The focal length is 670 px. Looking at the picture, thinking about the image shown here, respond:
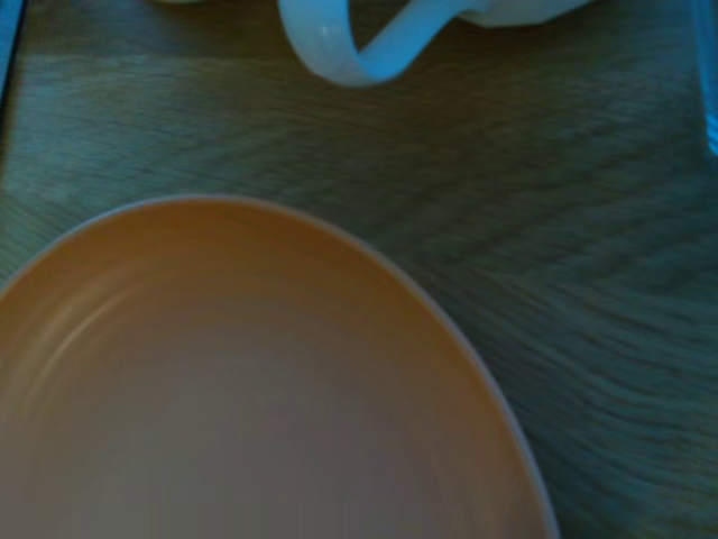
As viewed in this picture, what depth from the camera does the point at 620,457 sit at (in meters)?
0.15

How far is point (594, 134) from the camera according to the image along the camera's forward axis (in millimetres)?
159

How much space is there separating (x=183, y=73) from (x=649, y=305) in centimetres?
15.4

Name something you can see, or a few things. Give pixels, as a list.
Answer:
- white mug [347, 52]
- plate [246, 393]

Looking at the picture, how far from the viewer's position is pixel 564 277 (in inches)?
6.18

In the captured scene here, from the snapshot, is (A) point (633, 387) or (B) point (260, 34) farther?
(B) point (260, 34)

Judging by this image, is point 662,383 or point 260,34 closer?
point 662,383

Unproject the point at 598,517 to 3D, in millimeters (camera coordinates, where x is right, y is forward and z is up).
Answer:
(50, 148, -53)

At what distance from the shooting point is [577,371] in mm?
153

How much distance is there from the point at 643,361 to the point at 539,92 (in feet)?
0.22

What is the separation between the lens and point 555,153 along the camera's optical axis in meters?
0.16

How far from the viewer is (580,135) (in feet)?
0.53

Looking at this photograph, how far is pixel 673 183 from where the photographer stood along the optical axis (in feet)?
0.49

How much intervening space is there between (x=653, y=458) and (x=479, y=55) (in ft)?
0.34

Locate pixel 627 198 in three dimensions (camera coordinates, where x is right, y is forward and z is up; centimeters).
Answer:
(5.9, 15.4, 1.7)

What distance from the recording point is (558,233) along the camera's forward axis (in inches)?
6.26
